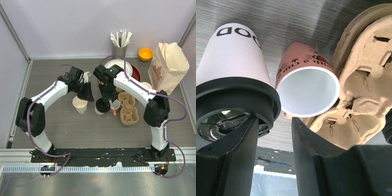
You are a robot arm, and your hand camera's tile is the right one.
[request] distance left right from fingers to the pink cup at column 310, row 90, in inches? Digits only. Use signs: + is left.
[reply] -2
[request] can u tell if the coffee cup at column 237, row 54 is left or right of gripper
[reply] left
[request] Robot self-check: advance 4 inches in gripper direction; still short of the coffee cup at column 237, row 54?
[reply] nope
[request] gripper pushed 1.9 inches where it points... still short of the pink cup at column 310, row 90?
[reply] yep
